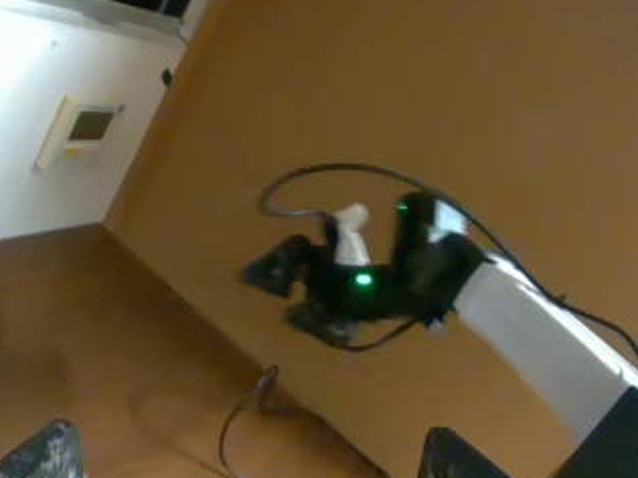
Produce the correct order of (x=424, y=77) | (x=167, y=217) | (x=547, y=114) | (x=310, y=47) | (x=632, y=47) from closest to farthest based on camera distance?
(x=632, y=47)
(x=547, y=114)
(x=424, y=77)
(x=310, y=47)
(x=167, y=217)

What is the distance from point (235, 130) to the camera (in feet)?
3.503

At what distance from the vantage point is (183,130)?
110.8cm

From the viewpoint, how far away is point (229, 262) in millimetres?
1110

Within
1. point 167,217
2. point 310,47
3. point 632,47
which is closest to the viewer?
point 632,47

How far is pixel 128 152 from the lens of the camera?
3.687 ft

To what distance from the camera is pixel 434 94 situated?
92.8cm

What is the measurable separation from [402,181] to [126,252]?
1.721 ft

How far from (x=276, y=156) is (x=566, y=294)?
1.532 feet

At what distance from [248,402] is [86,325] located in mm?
273

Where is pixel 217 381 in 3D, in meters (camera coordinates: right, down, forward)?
(-0.158, 0.220, 1.008)

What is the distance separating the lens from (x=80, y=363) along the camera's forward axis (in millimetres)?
867

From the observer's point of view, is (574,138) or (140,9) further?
(140,9)

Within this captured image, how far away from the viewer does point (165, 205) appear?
1.149m

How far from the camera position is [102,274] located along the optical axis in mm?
1065

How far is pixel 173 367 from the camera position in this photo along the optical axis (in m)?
0.976

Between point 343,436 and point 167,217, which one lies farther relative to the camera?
point 167,217

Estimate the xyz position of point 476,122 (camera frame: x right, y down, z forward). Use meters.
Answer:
(0.212, -0.158, 0.911)

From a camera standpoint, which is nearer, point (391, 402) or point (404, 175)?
point (404, 175)

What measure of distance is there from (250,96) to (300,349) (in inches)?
16.47

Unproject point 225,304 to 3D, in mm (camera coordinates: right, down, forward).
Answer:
(-162, 113, 1128)

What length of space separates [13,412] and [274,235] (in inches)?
18.88

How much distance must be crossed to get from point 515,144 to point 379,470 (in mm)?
546
